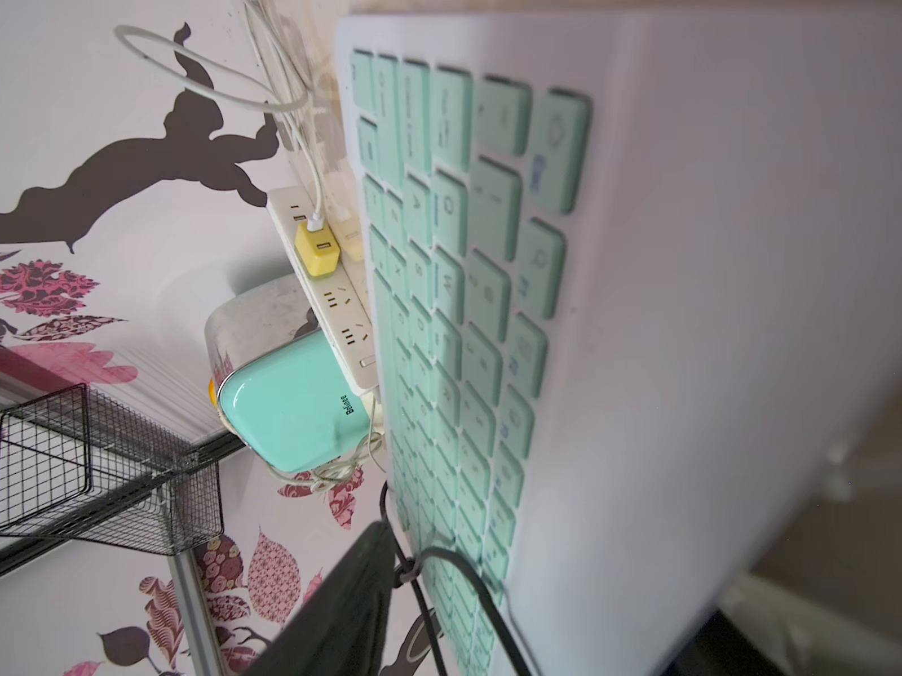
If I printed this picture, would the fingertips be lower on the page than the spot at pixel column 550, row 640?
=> no
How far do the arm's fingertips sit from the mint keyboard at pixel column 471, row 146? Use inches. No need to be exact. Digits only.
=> 3
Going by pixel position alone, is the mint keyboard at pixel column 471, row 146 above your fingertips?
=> yes
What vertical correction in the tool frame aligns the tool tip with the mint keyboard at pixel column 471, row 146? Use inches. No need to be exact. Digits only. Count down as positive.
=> -3
